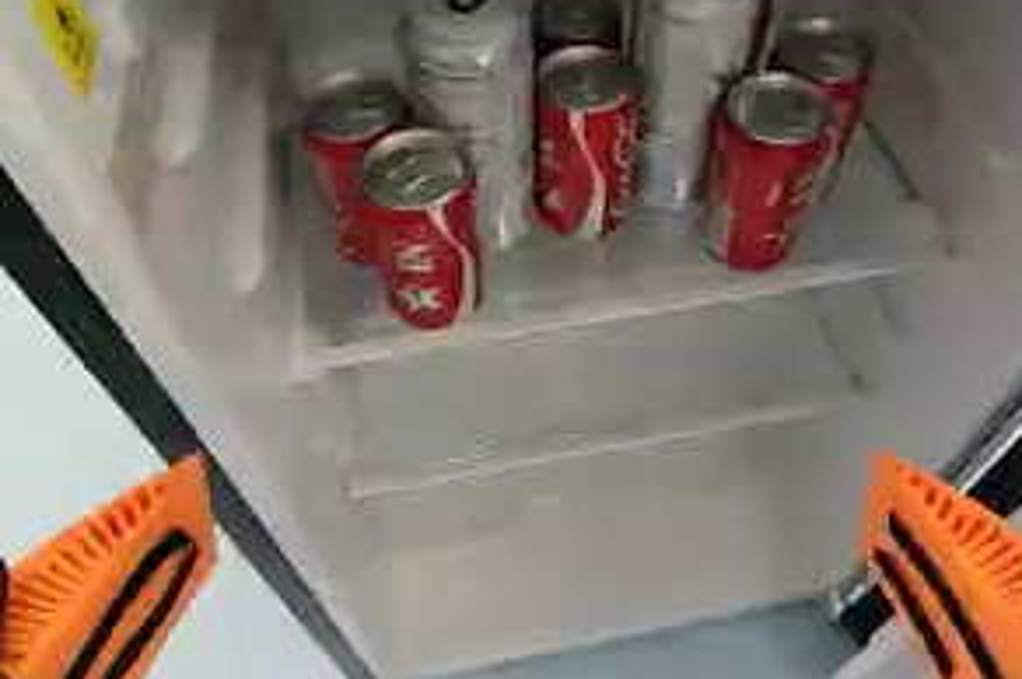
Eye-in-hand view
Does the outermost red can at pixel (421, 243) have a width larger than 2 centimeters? yep
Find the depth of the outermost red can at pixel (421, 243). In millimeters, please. 405 millimeters
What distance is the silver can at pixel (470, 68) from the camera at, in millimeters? 395 millimeters
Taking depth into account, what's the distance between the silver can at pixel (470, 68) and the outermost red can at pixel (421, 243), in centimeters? 8.6 centimeters
